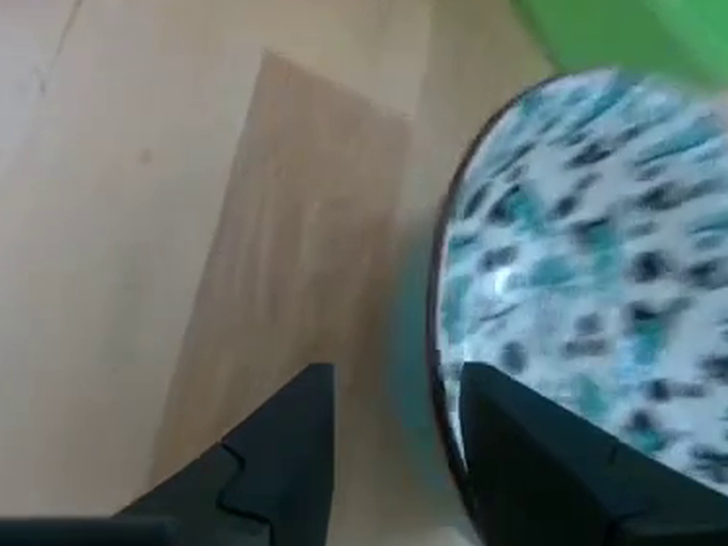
Tell me how far into the scene the point at 165,129 sits, measured from the camera. Answer in meters. Round it.
=> 0.14
Any idea how far the point at 589,399 is from the point at 150,144? Answer in meters. Round it.
=> 0.13
What depth would a depth sensor at the camera report for the point at 325,39? Answer in meters. Round it.
=> 0.17
Of the two, the point at 589,399 and the point at 94,119, which is closest to the camera?
=> point at 94,119
How far apart are the point at 325,39 and the point at 179,111 in real space, point to point? Answer in meters. Round it.
=> 0.05
Depth reading at the point at 179,111? Answer in meters. Round it.
=> 0.14
